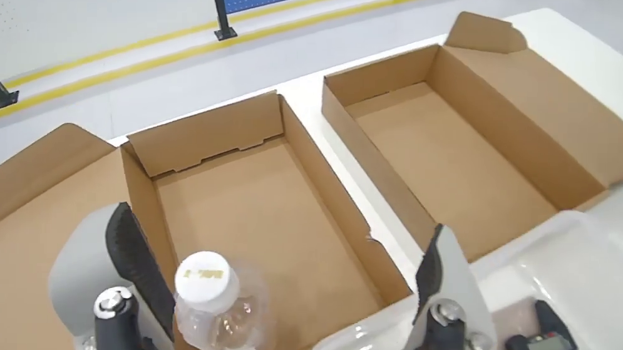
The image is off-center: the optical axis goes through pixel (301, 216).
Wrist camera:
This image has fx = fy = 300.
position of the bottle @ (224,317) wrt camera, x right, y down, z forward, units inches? (-1.8, 2.5, 7.4)
